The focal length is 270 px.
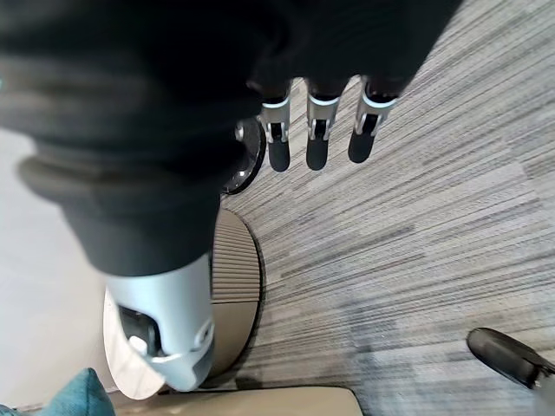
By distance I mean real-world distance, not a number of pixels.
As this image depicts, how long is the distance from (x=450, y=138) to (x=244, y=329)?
0.728 m

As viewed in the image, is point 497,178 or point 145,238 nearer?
point 145,238

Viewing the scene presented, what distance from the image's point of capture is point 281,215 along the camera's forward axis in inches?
33.45

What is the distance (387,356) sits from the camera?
24.14 inches

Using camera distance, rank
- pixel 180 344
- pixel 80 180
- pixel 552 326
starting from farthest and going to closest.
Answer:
pixel 552 326 > pixel 180 344 > pixel 80 180

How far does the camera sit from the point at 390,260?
638 mm

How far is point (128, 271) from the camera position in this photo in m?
0.082

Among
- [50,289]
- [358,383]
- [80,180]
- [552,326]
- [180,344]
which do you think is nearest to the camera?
[80,180]

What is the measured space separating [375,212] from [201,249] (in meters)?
0.658

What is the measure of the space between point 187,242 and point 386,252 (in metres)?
0.646

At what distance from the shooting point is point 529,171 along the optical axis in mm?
503

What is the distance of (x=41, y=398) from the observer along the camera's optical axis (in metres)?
0.820

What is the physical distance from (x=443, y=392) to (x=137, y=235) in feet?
2.268

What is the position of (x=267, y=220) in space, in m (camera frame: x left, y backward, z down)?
(-0.008, -0.878, -0.002)

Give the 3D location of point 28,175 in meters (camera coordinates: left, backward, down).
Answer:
(0.054, -0.062, -0.010)

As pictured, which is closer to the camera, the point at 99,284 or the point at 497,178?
the point at 497,178

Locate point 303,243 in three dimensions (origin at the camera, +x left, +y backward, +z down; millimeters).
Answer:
(-112, -787, 64)

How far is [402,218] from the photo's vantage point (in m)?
0.636

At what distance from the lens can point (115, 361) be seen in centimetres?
84.3

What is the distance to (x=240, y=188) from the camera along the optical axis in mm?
980

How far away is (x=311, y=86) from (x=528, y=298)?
0.601 meters

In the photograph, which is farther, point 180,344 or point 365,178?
point 365,178

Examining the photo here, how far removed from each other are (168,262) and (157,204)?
0.025 m
